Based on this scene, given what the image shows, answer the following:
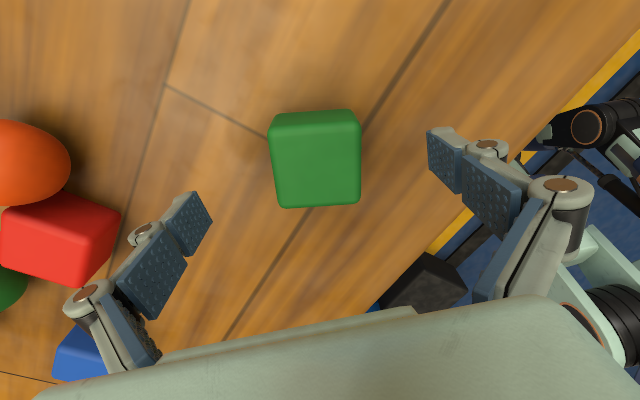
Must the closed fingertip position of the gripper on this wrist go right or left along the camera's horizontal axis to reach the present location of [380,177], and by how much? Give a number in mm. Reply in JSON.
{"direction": "right", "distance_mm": 56}

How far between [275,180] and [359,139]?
6.2 centimetres

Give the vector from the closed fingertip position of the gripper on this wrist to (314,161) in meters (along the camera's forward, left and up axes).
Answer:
(0.011, -0.002, 0.012)

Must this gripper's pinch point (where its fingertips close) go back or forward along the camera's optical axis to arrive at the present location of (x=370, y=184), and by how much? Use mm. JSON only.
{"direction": "forward", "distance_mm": 71}

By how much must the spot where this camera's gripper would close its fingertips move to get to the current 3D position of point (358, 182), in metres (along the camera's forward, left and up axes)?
(0.021, -0.031, -0.001)

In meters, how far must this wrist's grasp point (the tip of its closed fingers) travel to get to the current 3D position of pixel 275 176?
0.03

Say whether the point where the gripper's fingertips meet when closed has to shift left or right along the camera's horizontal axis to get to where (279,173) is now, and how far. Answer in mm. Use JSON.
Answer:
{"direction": "left", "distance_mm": 21}

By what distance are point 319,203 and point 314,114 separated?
6.1cm

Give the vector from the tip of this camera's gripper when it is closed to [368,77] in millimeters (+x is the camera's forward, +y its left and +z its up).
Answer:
(29, -39, 74)

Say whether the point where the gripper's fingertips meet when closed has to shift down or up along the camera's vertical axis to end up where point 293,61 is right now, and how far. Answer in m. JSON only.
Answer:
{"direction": "up", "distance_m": 0.082}

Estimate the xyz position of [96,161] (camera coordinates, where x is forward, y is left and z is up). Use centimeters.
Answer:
(22.4, 17.8, 3.1)

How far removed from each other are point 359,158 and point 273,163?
0.184 feet

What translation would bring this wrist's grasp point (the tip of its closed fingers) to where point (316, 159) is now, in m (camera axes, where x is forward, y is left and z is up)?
(0.011, -0.003, 0.014)

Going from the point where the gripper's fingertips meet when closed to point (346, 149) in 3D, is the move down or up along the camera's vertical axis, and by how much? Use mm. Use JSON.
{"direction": "up", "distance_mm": 19}

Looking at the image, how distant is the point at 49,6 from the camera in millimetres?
173

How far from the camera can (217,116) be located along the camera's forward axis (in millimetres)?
209

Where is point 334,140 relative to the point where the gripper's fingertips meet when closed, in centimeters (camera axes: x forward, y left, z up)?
(0.5, -1.4, 2.4)

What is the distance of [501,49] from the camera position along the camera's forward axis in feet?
0.63

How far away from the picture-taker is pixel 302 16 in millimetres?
180

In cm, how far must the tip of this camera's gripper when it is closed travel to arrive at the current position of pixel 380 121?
8.3
